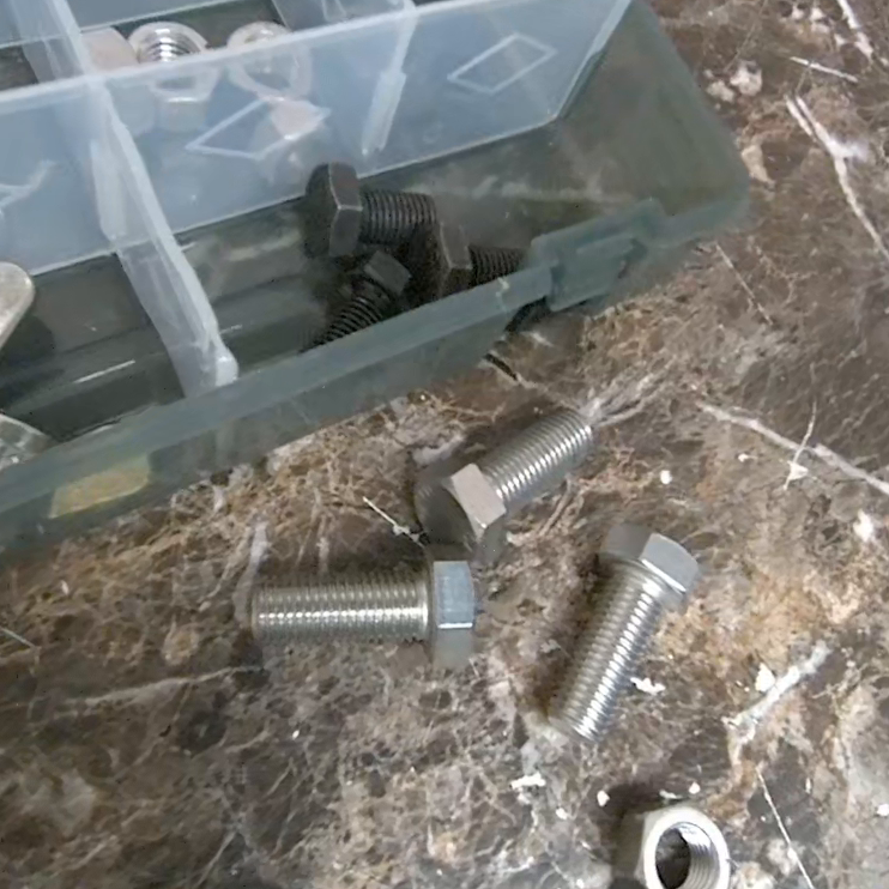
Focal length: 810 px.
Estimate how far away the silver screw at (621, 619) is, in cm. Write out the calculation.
Actual span ≈ 4.9 cm
Opposite edges: (568, 727), (663, 537)
Span in the image = √((663 − 568)² + (727 − 537)²) = 212 px
Depth = focal length × actual span ÷ span in the image = 810 × 4.9 ÷ 212 = 18.7 cm
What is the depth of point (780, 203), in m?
0.284
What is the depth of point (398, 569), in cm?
20.4
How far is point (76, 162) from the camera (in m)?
0.169
